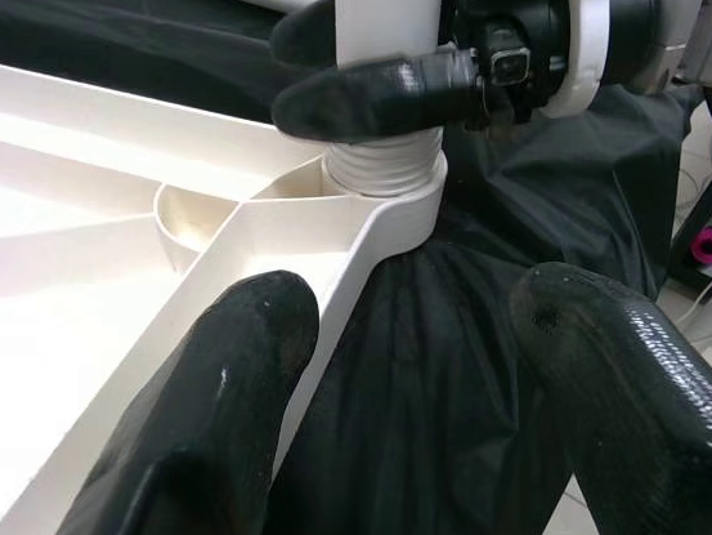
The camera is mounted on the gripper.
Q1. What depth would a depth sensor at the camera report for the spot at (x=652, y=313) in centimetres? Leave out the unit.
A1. 6.9

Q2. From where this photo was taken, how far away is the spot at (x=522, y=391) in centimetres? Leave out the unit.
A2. 18.5

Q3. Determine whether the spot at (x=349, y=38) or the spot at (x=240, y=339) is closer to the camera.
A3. spot at (x=240, y=339)

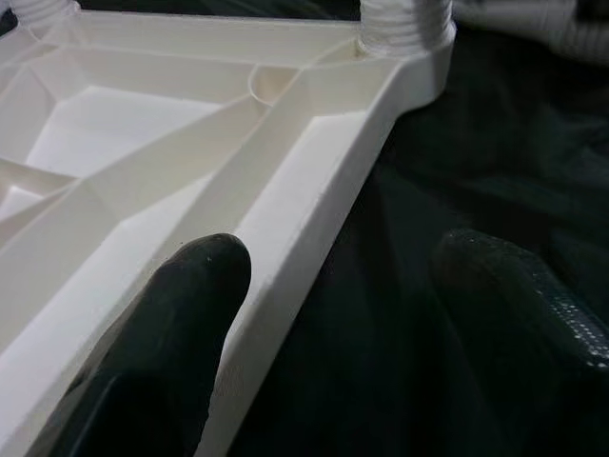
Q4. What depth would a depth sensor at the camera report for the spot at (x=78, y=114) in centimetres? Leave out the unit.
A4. 26.4

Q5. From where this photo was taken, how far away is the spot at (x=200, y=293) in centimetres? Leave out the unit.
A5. 7.0

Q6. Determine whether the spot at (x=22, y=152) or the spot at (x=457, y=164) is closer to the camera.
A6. spot at (x=457, y=164)

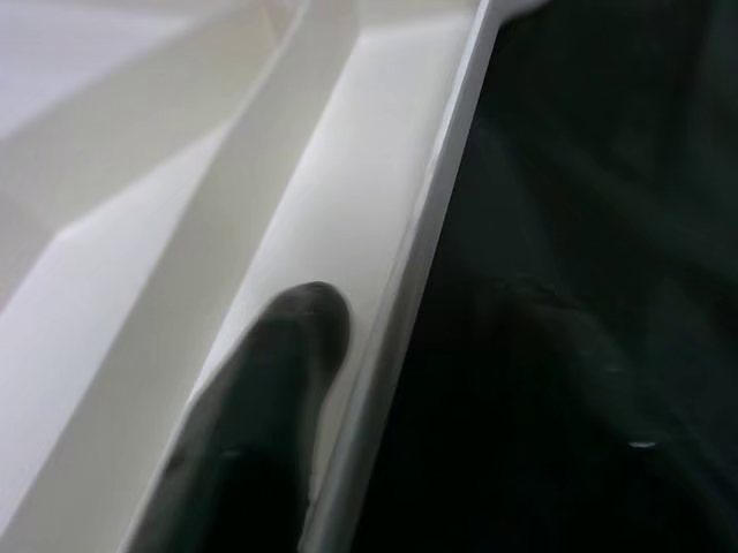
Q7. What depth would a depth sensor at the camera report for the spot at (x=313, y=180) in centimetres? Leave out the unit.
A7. 14.9

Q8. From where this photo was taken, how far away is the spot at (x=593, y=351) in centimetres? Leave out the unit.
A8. 7.7

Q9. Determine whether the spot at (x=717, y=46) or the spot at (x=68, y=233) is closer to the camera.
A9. spot at (x=717, y=46)

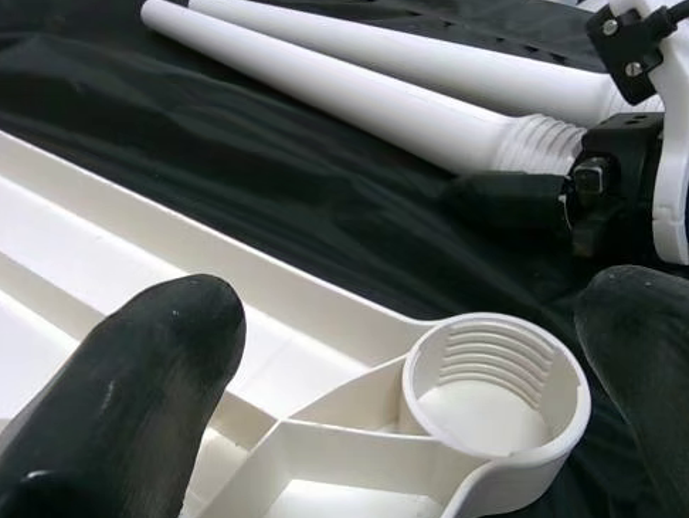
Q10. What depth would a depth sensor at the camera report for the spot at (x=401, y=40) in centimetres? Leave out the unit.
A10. 36.4

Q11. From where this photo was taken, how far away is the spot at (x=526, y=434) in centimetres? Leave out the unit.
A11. 17.2

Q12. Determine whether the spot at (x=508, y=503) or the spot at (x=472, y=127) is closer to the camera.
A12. spot at (x=508, y=503)

